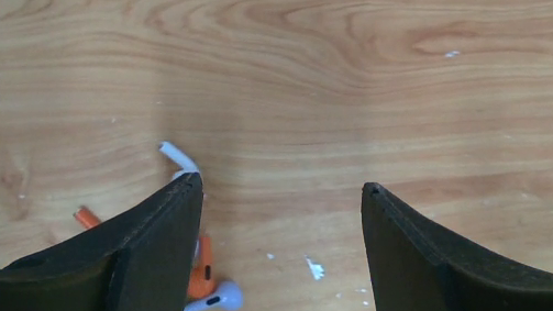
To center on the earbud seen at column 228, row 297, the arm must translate left.
